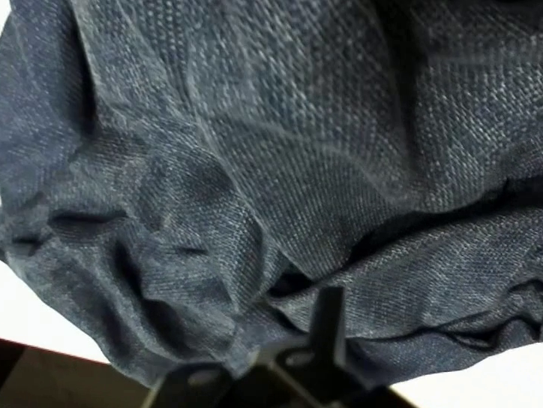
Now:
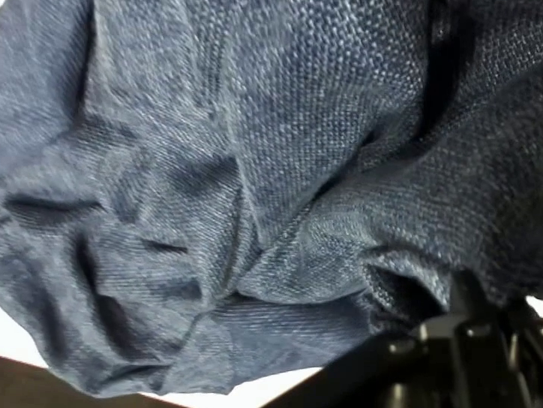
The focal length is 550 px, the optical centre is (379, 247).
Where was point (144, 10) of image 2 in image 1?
[118, 25]
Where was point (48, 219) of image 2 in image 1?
[85, 231]
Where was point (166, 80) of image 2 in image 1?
[154, 92]
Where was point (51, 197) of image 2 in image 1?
[88, 210]
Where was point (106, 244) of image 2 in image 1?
[143, 250]
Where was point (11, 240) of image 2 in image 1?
[58, 253]
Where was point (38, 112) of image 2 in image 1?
[54, 131]
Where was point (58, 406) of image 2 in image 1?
hidden
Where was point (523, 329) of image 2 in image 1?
on the gripper
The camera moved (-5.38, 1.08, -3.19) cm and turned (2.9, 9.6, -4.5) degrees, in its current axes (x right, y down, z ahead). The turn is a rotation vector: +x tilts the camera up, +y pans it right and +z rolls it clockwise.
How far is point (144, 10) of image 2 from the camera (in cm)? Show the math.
In image 1: (118, 25)
Lens distortion: small
Without the rotation = (118, 25) rotated by (-2.9, -9.6, 4.5) degrees = (21, 12)
Disparity in x = 21 − 144 = -123 px
Pixels from centre = 21 − 379 = -358 px
Depth = (focal length × move right − pixels from centre × move ahead) ÷ disparity = (550 × (-5.38) − (-358) × (-3.19)) ÷ (-123) = (-2959 − 1142.02) ÷ (-123) = -4101.02 ÷ (-123) = 33.3 cm
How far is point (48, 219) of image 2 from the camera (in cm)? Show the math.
In image 1: (85, 231)
Lens distortion: small
Without the rotation = (85, 231) rotated by (-2.9, -9.6, 4.5) degrees = (-44, 229)
Disparity in x = -44 − 48 = -92 px
Pixels from centre = -44 − 379 = -423 px
Depth = (focal length × move right − pixels from centre × move ahead) ÷ disparity = (550 × (-5.38) − (-423) × (-3.19)) ÷ (-92) = (-2959 − 1349.37) ÷ (-92) = -4308.37 ÷ (-92) = 46.8 cm
